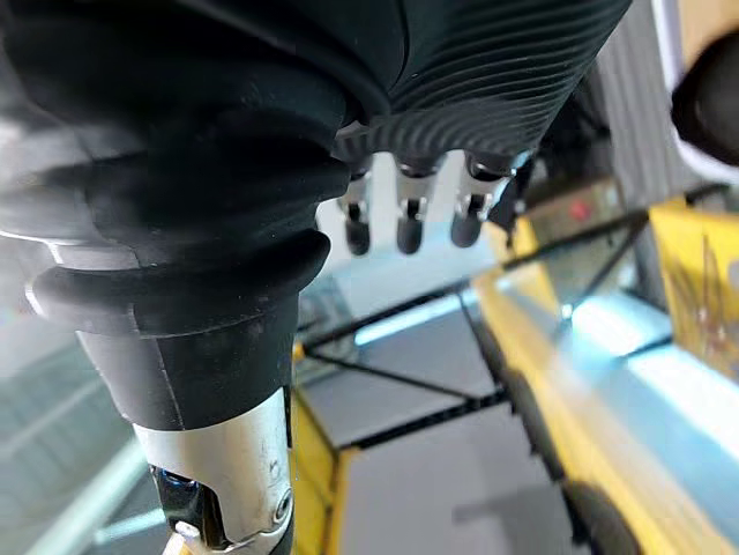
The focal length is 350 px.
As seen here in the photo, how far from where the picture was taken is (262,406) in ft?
0.28

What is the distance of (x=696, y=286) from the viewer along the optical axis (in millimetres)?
795

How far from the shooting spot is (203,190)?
0.174ft

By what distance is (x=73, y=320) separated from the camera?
0.202 ft

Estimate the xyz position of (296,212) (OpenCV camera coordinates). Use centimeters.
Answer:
(-1.2, -1.5, 6.6)

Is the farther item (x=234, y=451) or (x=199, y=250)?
(x=234, y=451)

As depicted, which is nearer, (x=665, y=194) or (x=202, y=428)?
(x=202, y=428)

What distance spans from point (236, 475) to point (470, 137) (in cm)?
10.8

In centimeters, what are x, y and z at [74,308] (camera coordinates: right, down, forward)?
(-4.9, 0.3, 6.0)

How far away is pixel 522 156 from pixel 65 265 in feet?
0.43

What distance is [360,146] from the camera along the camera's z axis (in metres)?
0.09

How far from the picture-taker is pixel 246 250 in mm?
64

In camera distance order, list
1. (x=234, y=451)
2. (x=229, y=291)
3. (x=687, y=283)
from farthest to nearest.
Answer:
(x=687, y=283) > (x=234, y=451) > (x=229, y=291)

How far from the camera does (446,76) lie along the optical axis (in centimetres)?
6.9

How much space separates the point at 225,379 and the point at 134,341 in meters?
0.02

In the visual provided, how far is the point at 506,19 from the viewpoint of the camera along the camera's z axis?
62 millimetres

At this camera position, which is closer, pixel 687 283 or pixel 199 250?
pixel 199 250

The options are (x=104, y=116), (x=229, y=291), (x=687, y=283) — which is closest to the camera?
(x=104, y=116)

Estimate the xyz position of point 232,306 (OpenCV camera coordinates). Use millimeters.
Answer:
(-24, 3, 65)

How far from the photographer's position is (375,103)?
0.06m

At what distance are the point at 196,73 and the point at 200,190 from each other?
16 millimetres
